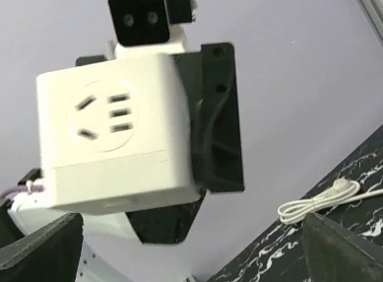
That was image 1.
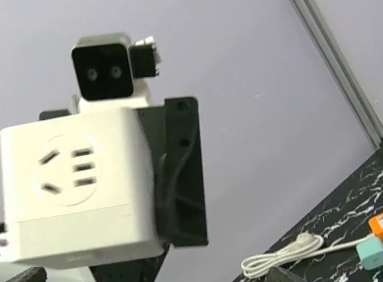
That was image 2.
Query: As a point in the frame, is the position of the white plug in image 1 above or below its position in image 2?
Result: Above.
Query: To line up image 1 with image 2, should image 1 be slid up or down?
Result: Down.
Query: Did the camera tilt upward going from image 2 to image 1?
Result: No.
